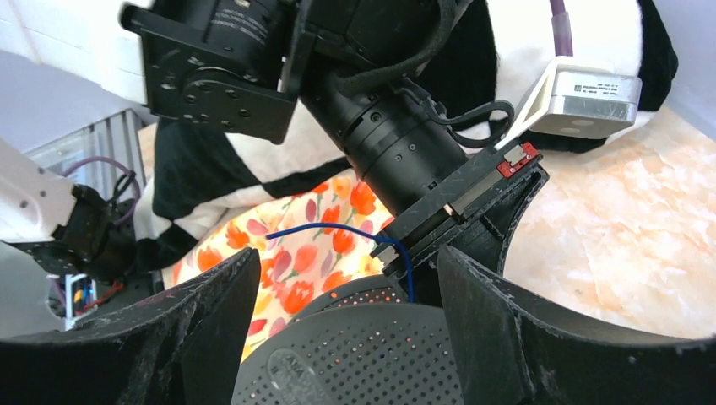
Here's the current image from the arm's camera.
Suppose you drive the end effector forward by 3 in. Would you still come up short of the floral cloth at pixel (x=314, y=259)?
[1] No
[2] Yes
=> [2] Yes
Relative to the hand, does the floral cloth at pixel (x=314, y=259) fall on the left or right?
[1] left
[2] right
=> [1] left
